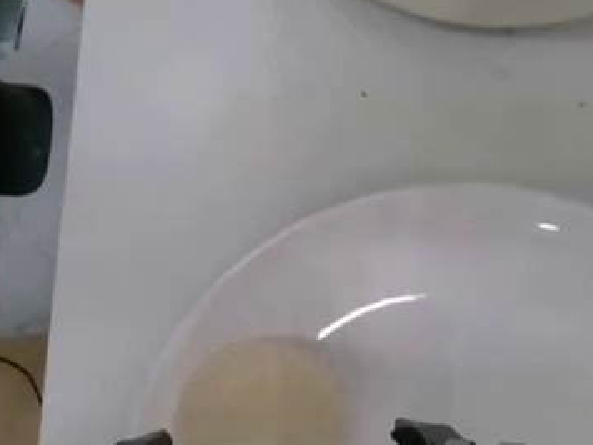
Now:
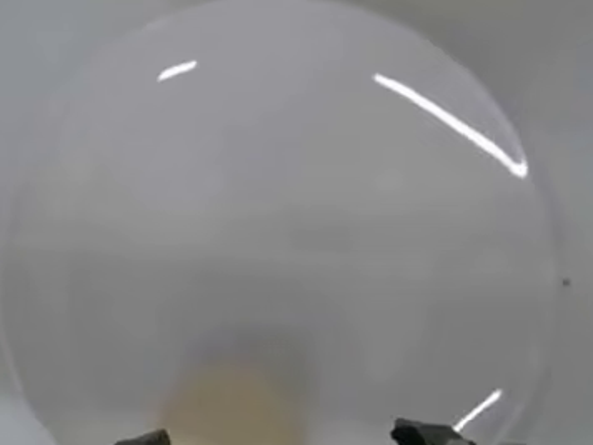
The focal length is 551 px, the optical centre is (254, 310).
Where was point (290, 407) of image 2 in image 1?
out of view
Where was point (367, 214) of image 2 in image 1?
[561, 443]
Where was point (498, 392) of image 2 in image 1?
out of view
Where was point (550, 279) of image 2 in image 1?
out of view
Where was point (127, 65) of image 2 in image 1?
[263, 269]
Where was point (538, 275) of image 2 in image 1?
out of view
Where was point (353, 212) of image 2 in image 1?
[544, 441]
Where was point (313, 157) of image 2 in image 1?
[492, 370]
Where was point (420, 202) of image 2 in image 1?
out of view
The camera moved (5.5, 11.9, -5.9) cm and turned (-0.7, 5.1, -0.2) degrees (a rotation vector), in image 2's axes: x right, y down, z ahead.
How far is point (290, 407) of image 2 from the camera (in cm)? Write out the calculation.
Same point in image 1: out of view, so can't triangulate
Estimated depth ≈ 32.1 cm
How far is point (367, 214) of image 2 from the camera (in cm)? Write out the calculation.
Same point in image 1: (561, 443)
Lens distortion: small
Without the rotation = (561, 443) rotated by (0.7, -5.1, 0.2) degrees = (498, 431)
Disparity in y = 431 − 214 = 217 px
Pixels from centre = 431 − 310 = 121 px
Depth = (focal length × move down − pixels from centre × move ahead) ÷ disparity = (551 × 11.9 − 121 × (-5.9)) ÷ 217 = (6556.9 − (-713.9)) ÷ 217 = 7270.8 ÷ 217 = 33.5 cm
